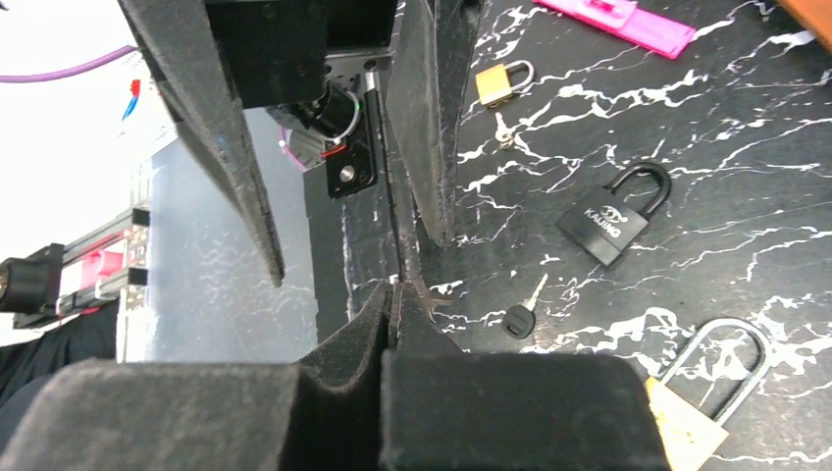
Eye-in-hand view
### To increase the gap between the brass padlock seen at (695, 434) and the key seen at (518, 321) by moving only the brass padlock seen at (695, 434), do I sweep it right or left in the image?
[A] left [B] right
[B] right

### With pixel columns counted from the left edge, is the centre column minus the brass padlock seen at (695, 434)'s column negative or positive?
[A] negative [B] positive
[A] negative

